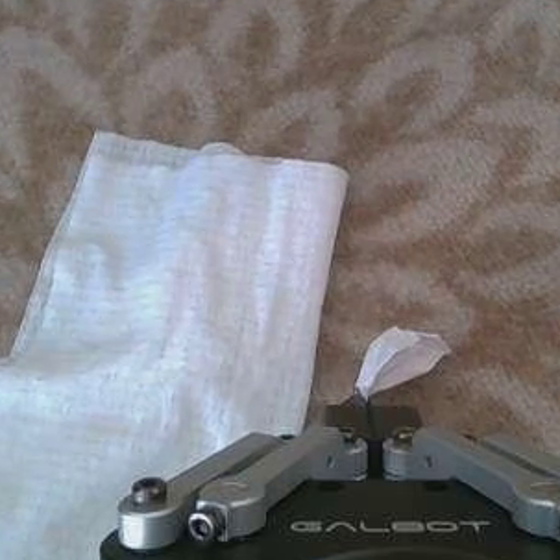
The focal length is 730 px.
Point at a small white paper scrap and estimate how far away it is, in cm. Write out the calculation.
Location: (401, 355)
Edge pixels: (358, 372), (440, 337)
Size in the image = sqrt((440 - 358)^2 + (372 - 337)^2) = 89 px
True size ≈ 3.1 cm
Distance = focal length * true size / size in the image = 730 * 3.1 / 89 = 25.4 cm
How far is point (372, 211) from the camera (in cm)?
26.5
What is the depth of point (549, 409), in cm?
24.0
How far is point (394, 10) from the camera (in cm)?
30.3
